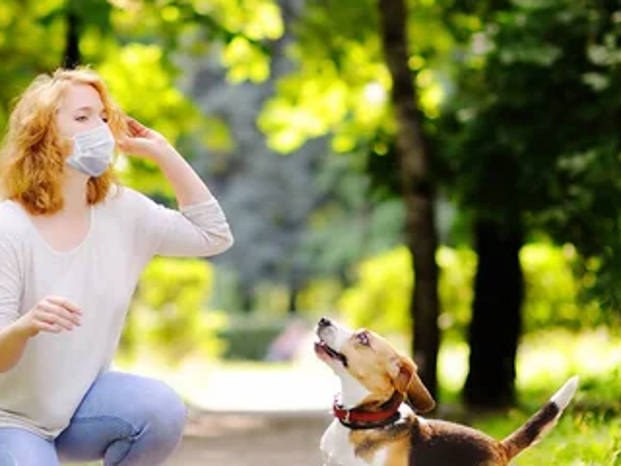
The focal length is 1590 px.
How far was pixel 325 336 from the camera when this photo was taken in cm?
581

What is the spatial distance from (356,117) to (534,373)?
13.3ft

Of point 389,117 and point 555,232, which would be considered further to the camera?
point 389,117

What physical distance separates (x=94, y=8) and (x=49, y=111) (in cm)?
764

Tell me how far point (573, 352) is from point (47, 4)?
8.95m

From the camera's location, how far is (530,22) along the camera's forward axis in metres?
13.5

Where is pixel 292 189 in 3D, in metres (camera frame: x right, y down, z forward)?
(-0.65, -1.53, 55.73)

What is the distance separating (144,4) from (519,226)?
15.1 ft

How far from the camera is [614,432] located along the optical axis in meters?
9.48

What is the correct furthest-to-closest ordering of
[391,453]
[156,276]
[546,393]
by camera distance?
[156,276], [546,393], [391,453]

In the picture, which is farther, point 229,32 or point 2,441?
point 229,32

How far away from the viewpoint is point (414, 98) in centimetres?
1448

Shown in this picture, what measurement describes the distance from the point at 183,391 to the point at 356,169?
7.56 metres

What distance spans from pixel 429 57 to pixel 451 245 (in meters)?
2.07

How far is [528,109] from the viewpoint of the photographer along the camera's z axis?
13.8 meters

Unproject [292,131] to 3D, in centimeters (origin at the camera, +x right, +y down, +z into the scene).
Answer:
(-23, -129, 2003)

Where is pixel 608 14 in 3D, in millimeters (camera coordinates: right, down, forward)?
(2470, -1815, 13325)

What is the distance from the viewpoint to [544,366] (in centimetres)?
2167

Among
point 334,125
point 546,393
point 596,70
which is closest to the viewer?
point 596,70

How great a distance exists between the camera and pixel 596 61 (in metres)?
12.5

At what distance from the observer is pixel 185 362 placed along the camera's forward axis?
27907 mm

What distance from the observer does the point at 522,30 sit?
13.5 m

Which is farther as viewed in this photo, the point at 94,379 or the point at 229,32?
the point at 229,32
